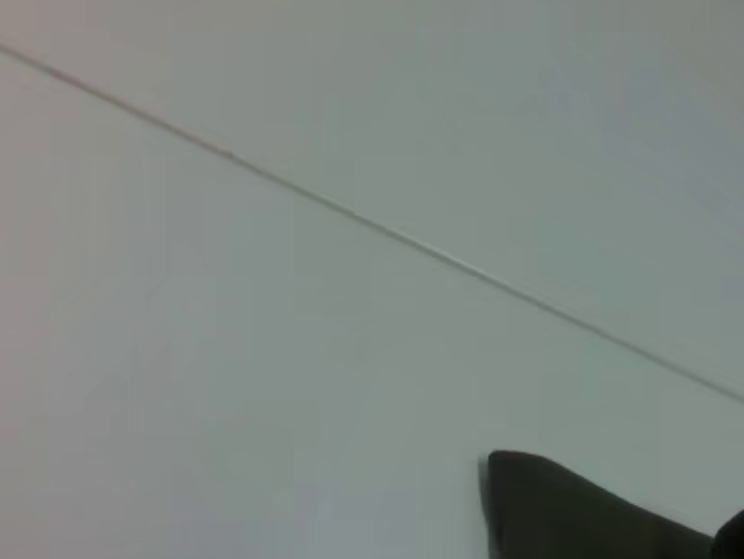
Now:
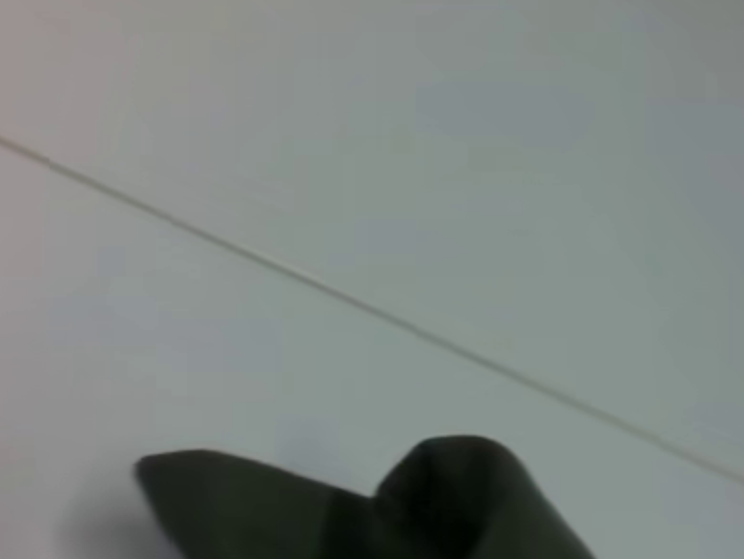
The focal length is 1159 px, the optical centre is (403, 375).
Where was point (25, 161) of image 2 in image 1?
[173, 135]
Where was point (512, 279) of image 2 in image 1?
[657, 273]
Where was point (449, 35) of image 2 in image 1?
[590, 52]
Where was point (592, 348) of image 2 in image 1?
[743, 342]
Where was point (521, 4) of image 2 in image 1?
[664, 29]
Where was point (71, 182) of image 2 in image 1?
[216, 156]
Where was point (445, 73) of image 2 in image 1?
[586, 85]
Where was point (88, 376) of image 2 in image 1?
[227, 326]
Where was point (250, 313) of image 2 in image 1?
[388, 283]
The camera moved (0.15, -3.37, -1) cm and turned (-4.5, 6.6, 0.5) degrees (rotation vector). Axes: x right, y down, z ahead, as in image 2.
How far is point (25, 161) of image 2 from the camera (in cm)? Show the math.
Match in image 1: (173, 135)
Lens distortion: small
Without the rotation = (173, 135) rotated by (4.5, -6.6, -0.5) degrees = (21, 32)
Parallax in y = 32 - 161 = -129 px
Pixels from centre = 32 - 375 = -343 px
Depth = (focal length * move down - pixels from centre * move ahead) / parallax = (1159 * (-3.37) - (-343) * (-1)) / (-129) = (-3905.83 - 343) / (-129) = -4248.83 / (-129) = 32.9 cm
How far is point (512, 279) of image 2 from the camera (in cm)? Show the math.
Match in image 1: (657, 273)
Lens distortion: small
Without the rotation = (657, 273) rotated by (4.5, -6.6, -0.5) degrees = (520, 181)
Parallax in y = 181 - 279 = -98 px
Pixels from centre = 181 - 375 = -194 px
Depth = (focal length * move down - pixels from centre * move ahead) / parallax = (1159 * (-3.37) - (-194) * (-1)) / (-98) = (-3905.83 - 194) / (-98) = -4099.83 / (-98) = 41.8 cm
